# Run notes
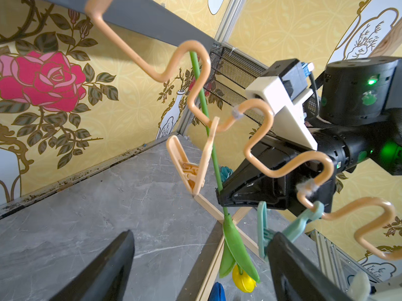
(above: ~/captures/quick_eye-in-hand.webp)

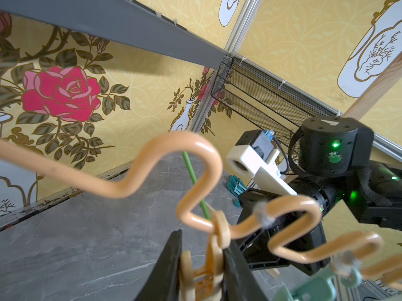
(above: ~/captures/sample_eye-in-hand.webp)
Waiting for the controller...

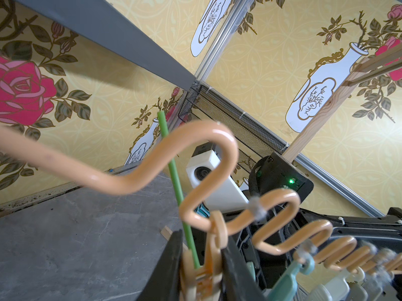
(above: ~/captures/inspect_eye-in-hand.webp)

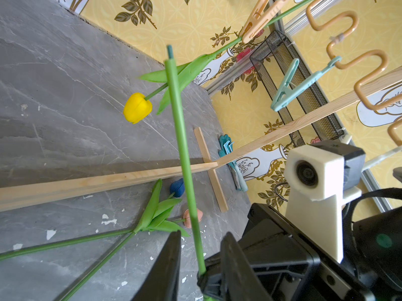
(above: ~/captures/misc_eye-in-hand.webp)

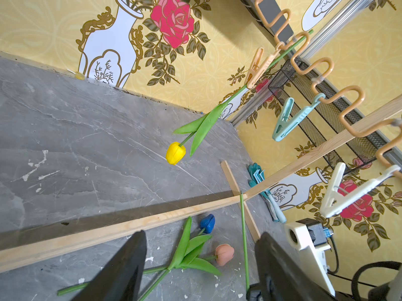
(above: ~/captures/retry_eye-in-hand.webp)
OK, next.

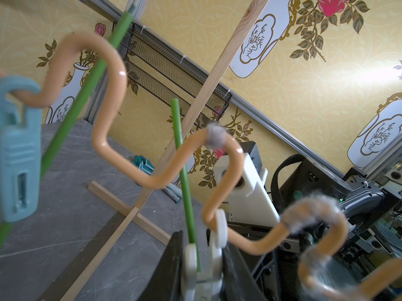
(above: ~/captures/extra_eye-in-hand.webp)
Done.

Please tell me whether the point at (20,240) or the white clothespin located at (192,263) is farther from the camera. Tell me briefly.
the point at (20,240)
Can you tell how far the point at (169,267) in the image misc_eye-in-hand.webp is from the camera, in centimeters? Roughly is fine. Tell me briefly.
It's roughly 7 centimetres from the lens.
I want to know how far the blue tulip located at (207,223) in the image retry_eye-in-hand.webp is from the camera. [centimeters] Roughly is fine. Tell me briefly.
The blue tulip located at (207,223) in the image retry_eye-in-hand.webp sits about 40 centimetres away.
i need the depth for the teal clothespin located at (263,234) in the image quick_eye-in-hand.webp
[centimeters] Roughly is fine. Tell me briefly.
The teal clothespin located at (263,234) in the image quick_eye-in-hand.webp sits about 13 centimetres away.
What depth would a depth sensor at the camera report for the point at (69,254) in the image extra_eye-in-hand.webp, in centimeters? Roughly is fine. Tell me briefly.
Depth: 32 centimetres.
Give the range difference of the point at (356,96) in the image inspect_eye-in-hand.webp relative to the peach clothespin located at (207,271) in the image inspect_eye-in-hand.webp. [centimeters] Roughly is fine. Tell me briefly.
It's 51 centimetres deeper.
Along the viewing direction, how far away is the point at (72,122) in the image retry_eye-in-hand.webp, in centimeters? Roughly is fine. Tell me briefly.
Its depth is about 36 centimetres.
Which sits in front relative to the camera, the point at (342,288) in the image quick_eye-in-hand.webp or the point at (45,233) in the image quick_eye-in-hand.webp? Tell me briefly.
The point at (45,233) in the image quick_eye-in-hand.webp is closest.
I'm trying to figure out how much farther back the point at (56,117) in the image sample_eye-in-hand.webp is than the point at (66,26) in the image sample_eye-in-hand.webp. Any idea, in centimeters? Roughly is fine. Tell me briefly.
It's 19 centimetres deeper.
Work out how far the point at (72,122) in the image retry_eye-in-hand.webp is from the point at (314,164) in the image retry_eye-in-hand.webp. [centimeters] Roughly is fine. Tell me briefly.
Looks like 82 centimetres.
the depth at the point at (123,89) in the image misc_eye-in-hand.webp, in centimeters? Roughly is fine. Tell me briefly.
The camera is 40 centimetres from the point at (123,89) in the image misc_eye-in-hand.webp.
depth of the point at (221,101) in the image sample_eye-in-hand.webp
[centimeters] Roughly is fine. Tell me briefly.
Approximately 75 centimetres.
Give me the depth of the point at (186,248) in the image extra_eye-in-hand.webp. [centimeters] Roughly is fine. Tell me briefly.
Roughly 8 centimetres.
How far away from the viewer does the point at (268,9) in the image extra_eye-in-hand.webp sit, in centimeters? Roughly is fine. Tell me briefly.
Close to 56 centimetres.
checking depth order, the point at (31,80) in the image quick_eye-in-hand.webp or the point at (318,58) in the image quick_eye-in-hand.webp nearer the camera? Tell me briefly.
The point at (31,80) in the image quick_eye-in-hand.webp, I think.
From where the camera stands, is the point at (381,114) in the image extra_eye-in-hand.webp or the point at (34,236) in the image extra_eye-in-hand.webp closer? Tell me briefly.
It looks like the point at (34,236) in the image extra_eye-in-hand.webp is nearer.
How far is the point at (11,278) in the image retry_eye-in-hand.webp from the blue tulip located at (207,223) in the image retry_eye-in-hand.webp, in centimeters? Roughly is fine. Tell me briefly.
The distance is about 32 centimetres.
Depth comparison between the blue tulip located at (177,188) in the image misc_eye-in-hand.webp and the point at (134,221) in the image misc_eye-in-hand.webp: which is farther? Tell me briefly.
The blue tulip located at (177,188) in the image misc_eye-in-hand.webp is further away.
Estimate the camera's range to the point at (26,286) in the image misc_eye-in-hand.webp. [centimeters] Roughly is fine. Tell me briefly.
Depth: 18 centimetres.
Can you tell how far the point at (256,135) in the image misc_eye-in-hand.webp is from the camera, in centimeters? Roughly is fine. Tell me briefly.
The camera is 79 centimetres from the point at (256,135) in the image misc_eye-in-hand.webp.
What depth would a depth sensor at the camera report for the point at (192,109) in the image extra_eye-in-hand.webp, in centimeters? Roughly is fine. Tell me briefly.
It's roughly 35 centimetres from the lens.
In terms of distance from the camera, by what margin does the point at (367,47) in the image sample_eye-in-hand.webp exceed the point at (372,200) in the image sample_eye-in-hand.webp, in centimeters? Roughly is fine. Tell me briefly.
I'd say 34 centimetres.
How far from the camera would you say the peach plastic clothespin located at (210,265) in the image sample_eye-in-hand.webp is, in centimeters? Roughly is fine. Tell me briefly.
8 centimetres, roughly.
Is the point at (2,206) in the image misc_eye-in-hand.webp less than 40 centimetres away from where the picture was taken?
Yes.
